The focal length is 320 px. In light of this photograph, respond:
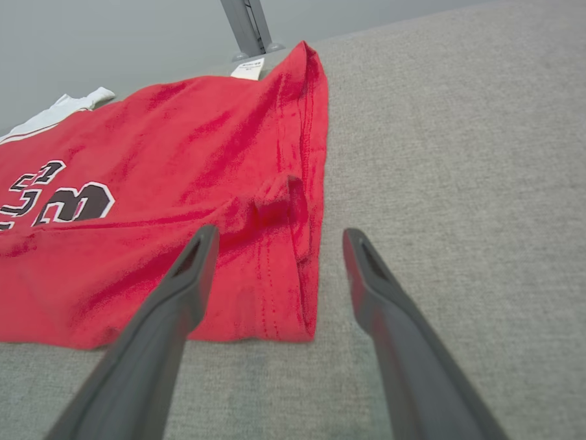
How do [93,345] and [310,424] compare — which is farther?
[93,345]

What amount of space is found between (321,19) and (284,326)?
0.574m

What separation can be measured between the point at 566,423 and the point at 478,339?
0.036 metres

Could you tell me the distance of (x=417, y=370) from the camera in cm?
6.5

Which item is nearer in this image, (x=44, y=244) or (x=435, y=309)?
(x=435, y=309)

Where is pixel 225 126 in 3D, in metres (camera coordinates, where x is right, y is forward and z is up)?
(-0.049, 0.225, 0.067)

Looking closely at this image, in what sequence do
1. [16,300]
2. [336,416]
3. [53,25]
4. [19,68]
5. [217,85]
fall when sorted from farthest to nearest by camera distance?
[19,68]
[53,25]
[217,85]
[16,300]
[336,416]

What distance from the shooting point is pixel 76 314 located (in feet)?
0.527

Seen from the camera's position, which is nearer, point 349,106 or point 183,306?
point 183,306

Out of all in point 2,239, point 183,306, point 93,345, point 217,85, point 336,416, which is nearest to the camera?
point 183,306

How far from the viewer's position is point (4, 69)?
0.643 m

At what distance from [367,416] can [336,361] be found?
2.3cm

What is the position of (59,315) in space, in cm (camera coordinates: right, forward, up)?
(-12.4, 16.2, -5.1)

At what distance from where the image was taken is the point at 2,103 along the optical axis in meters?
0.718

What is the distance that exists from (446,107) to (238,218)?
0.486ft

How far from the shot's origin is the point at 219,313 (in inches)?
5.78

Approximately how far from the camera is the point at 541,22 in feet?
0.783

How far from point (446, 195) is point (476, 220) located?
0.020 m

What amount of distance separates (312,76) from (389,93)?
60mm

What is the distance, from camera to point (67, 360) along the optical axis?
0.160 meters

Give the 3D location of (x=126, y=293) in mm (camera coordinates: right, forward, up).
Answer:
(-88, 163, -38)

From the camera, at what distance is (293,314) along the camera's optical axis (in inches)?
5.38

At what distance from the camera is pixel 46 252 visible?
0.197 metres
